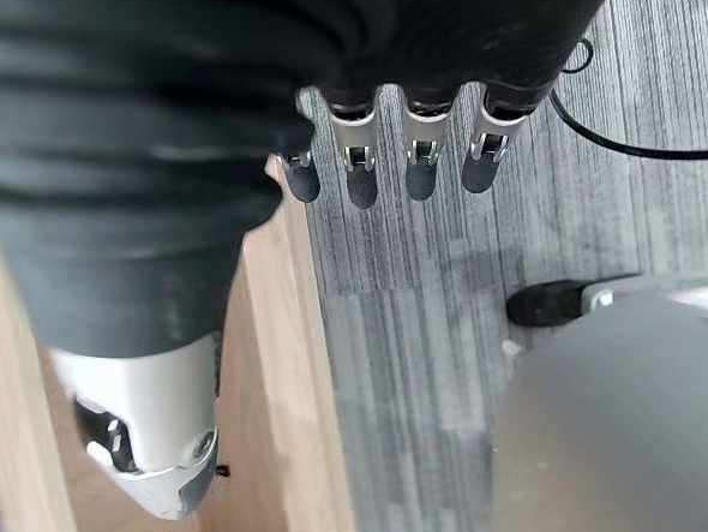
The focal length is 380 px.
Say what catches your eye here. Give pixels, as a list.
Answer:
- grey carpet (437, 298)

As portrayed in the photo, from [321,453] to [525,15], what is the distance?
27.26 inches

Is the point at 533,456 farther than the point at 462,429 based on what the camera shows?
No

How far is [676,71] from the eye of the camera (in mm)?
497

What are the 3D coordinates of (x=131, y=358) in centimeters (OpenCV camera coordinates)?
(-2.9, 1.2, 4.8)

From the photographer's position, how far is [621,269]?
524mm

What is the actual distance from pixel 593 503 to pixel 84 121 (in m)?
0.117

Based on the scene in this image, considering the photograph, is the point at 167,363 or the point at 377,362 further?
the point at 377,362

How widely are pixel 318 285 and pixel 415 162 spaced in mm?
554

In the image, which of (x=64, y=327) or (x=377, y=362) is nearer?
(x=64, y=327)

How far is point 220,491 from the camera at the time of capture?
2.398 ft

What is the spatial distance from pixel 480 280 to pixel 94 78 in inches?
23.75

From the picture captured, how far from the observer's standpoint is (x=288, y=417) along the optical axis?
2.186 ft

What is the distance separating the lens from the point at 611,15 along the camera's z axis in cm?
51.9

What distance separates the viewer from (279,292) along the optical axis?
0.663m

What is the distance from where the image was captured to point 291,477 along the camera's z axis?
0.668 metres

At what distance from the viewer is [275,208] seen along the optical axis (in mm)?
60

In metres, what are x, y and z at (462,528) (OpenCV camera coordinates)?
(0.180, 0.438, 0.619)
